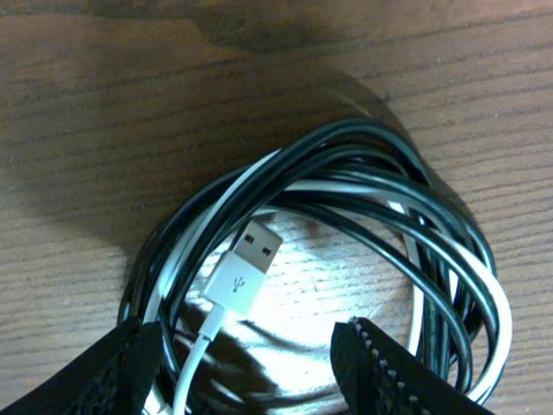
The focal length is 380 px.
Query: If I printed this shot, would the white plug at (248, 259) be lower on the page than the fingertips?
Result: no
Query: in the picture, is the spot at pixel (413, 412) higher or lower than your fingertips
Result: lower
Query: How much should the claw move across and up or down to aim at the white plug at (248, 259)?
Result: right 1mm, up 15mm
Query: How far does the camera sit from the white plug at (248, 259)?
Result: approx. 101mm
